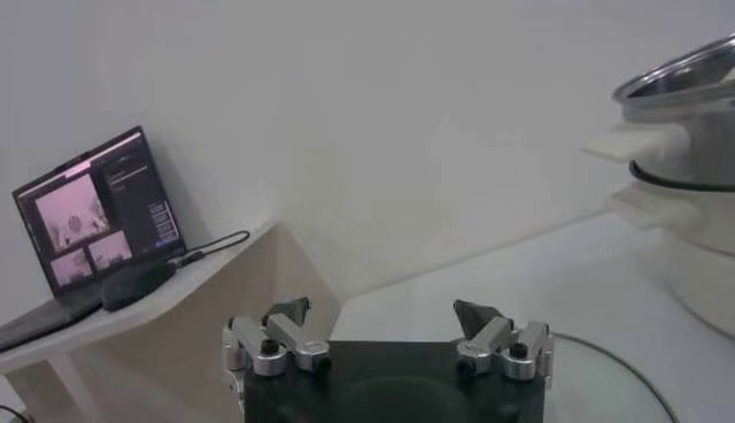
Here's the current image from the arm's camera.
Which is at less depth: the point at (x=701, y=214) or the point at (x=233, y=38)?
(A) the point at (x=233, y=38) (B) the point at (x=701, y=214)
B

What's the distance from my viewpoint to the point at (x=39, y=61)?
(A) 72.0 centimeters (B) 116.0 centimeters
A

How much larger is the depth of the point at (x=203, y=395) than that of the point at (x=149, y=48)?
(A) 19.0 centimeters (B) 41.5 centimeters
A

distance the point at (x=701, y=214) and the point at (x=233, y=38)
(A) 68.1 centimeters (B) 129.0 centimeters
A

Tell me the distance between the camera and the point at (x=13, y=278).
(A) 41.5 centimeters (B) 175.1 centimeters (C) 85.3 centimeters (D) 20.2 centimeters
C

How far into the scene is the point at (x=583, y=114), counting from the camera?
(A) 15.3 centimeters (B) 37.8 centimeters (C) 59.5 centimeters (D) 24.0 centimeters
C

